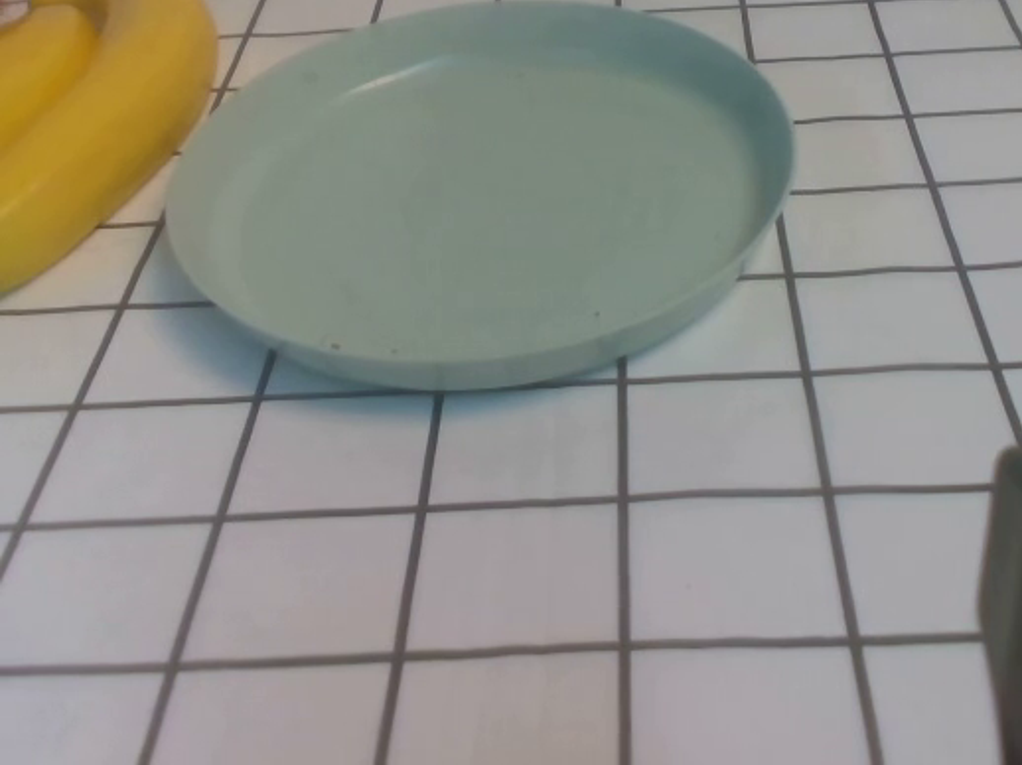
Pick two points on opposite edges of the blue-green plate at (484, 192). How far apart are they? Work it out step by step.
True size ≈ 19.2 cm
Edges: (166, 196), (784, 196)
Apparent size = 784 - 166 = 618 px
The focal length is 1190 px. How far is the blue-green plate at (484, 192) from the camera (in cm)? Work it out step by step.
Depth = focal length × true size / apparent size = 1190 × 19.2 / 618 = 37.0 cm
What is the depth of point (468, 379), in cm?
32.0
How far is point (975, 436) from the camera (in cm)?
30.9
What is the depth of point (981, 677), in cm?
25.5
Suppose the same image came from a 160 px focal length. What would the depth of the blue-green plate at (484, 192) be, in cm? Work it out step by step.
Depth = focal length × true size / apparent size = 160 × 19.2 / 618 = 5.0 cm
